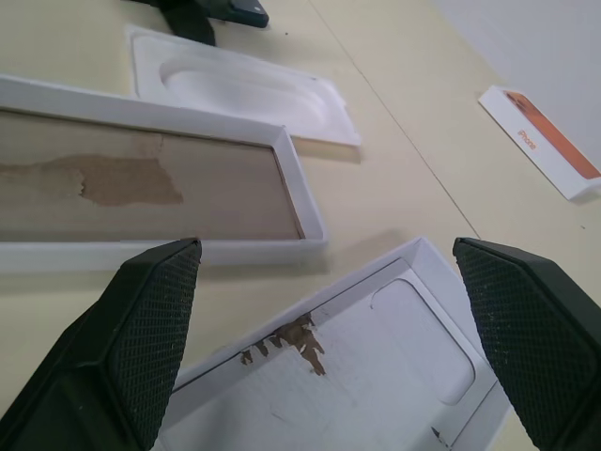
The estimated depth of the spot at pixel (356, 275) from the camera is 0.227 meters.
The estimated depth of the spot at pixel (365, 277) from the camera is 0.235 meters.
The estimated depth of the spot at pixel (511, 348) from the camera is 0.076 meters.
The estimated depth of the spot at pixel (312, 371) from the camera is 0.189 meters.
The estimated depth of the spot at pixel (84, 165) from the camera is 0.192 meters.
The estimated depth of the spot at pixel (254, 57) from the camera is 0.328 meters.
